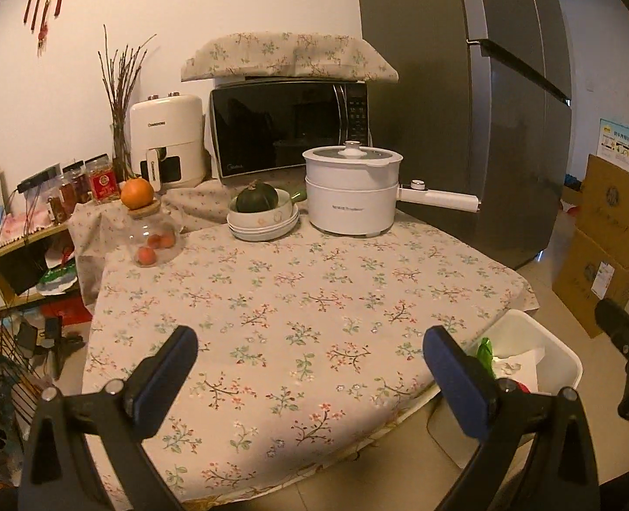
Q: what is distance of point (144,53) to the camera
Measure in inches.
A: The camera is 23.8 in from point (144,53).
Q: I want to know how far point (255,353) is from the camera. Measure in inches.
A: Estimated at 13.1 in.
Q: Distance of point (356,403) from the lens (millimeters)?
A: Roughly 262 mm.
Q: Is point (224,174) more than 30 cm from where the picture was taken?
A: Yes
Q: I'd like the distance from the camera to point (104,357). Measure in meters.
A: Estimated at 0.293 m.
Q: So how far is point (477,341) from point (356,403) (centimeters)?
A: Around 25.6 cm.
